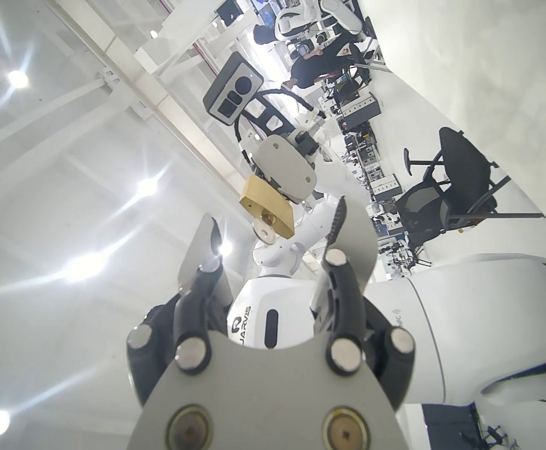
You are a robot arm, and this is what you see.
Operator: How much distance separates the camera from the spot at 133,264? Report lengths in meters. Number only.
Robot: 3.04
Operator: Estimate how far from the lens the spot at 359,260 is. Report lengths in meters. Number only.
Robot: 0.09
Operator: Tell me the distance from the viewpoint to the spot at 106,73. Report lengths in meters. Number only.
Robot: 3.23
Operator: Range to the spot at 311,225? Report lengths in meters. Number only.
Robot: 0.60
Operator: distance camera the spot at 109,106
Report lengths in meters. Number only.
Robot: 3.22
